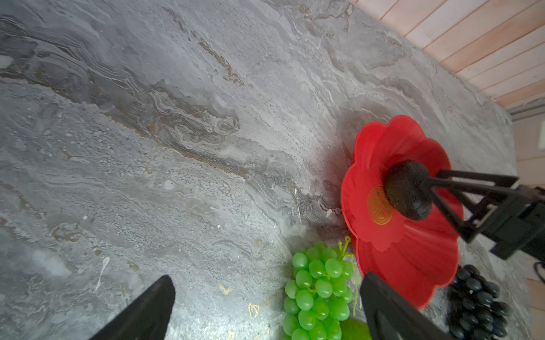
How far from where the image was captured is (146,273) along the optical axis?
0.194 meters

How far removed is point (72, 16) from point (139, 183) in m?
0.177

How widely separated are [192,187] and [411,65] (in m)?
0.490

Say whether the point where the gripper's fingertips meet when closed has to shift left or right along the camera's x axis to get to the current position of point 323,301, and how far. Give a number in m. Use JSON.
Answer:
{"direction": "right", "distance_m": 0.062}

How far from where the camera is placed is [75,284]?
0.571 feet

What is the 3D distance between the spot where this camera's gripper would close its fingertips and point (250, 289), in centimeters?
15.6

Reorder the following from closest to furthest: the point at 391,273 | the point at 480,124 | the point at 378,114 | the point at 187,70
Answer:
the point at 187,70
the point at 391,273
the point at 378,114
the point at 480,124

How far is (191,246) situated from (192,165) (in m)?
0.085

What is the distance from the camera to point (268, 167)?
0.257 m

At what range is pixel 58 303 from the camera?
168 millimetres

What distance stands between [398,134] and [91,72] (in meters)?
0.405

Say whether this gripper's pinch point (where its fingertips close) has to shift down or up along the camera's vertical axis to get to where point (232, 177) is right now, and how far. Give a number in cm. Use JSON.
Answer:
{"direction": "up", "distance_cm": 4.8}

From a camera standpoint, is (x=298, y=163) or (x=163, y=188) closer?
(x=163, y=188)

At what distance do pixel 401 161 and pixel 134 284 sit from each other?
0.409m

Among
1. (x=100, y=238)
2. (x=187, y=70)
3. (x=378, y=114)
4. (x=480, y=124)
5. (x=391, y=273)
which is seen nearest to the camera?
(x=100, y=238)

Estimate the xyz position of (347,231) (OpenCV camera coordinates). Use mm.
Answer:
(122, 80, 290)

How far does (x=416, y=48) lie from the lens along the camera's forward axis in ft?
1.379

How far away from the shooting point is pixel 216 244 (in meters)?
0.222

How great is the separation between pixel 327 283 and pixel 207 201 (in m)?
0.158

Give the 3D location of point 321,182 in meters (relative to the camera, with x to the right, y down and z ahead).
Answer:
(0.081, 0.010, 0.284)

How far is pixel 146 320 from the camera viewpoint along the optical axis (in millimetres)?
73

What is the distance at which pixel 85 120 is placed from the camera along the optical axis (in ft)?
0.629

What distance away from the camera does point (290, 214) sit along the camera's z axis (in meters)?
0.260

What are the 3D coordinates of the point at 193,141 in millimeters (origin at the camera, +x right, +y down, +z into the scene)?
(-87, -37, 226)

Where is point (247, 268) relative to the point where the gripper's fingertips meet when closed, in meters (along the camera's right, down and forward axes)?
(-0.022, 0.055, 0.137)

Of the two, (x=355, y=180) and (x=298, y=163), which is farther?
(x=355, y=180)
